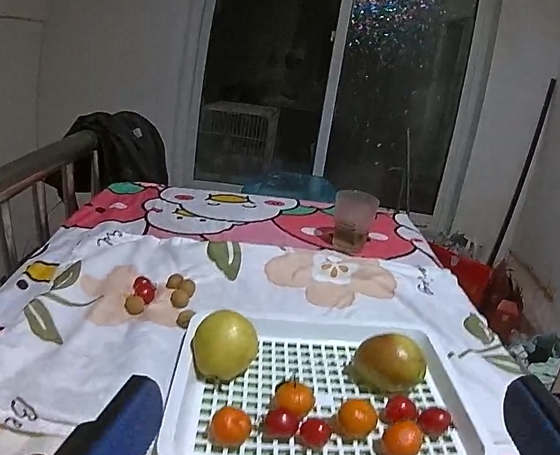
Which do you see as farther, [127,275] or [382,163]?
[382,163]

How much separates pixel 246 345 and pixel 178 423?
0.112m

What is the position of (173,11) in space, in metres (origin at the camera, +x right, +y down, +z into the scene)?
(-0.586, -1.133, 1.903)

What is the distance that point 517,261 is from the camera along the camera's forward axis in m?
2.089

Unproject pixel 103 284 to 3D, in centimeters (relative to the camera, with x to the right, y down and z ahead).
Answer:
(-26.4, 7.9, 57.0)

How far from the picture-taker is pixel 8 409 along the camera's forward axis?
319 millimetres

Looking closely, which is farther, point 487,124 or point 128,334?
point 487,124

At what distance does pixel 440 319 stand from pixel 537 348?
98.5 cm

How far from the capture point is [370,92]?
6.943ft

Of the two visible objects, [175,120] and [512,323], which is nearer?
[512,323]

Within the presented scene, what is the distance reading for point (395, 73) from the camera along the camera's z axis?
2.064 m

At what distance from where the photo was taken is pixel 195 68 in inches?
82.44

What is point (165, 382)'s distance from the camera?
15.98 inches

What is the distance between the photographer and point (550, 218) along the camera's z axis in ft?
5.963

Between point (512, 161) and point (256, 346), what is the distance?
2.139 metres

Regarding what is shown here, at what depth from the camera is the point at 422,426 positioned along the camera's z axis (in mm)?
363

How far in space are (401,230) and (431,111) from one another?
1.443 m
